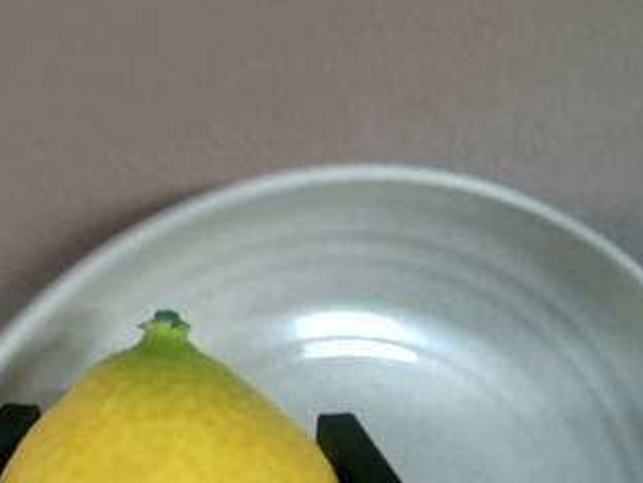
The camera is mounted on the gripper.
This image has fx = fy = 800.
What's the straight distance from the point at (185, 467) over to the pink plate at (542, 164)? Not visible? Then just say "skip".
skip
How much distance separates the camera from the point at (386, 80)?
7.6 inches
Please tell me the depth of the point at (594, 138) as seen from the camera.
8.3 inches
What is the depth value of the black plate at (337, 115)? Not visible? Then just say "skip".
skip
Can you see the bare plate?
yes
